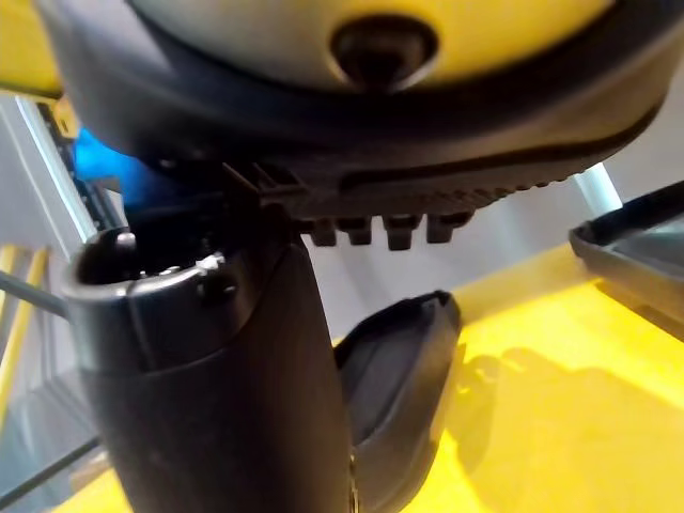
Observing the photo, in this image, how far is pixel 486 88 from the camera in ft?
0.158

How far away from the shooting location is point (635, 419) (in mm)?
136

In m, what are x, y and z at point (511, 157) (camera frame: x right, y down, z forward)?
(0.029, -0.019, 0.058)

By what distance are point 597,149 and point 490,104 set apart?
0.095ft

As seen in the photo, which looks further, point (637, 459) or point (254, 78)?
point (637, 459)

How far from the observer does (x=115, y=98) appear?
4.7 cm

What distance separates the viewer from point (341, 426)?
0.265 ft

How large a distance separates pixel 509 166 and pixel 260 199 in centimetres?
5.0

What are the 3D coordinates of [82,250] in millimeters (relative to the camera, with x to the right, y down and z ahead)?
(-47, -2, 57)

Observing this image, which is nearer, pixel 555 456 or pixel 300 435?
pixel 300 435

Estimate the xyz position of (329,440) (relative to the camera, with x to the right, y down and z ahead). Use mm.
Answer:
(-4, 41, 74)

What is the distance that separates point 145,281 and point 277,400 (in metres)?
0.031

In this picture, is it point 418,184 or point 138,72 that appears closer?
point 138,72

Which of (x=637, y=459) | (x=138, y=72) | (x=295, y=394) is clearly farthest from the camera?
(x=637, y=459)

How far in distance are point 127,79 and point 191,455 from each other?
58 mm

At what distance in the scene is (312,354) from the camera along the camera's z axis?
7.1 cm

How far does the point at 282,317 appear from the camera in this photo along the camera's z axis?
63mm

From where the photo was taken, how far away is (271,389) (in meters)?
0.060

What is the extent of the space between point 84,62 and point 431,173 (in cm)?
5.6

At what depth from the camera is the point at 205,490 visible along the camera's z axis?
0.055 metres

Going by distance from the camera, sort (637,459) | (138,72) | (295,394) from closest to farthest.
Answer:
(138,72) → (295,394) → (637,459)

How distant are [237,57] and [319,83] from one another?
0.011m

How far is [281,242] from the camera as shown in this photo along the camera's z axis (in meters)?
0.069
